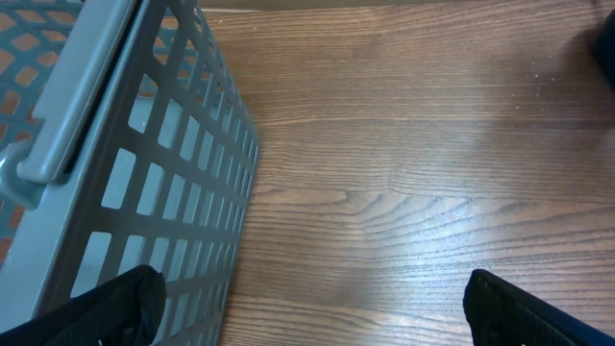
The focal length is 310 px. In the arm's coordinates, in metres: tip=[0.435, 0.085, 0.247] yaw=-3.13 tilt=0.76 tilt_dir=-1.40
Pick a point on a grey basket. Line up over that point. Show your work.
Grey basket: pixel (111, 215)
Spot straight below the gripper: (342, 272)
Offset right in the picture: about -0.082 m
Offset up in the picture: about 0.024 m
Picture right, in the arm's axes = (cos(yaw), sin(yaw)) = (cos(-3.13), sin(-3.13)) = (-1.000, -0.012)
Picture up, in the arm's axes = (-sin(yaw), cos(yaw)) = (0.012, -1.000)
Move = offset right * picture right + offset up * picture up = -0.082 * (-1.000, -0.012) + 0.024 * (0.012, -1.000) = (0.082, -0.023) m
Goal = tip + move = (0.435, 0.085) + (0.082, -0.023) = (0.517, 0.062) m
Length of the move = sqrt(0.082^2 + (-0.023)^2) = 0.085 m
Already lined up (within 0.02 m)? 0.085 >= 0.02, so no
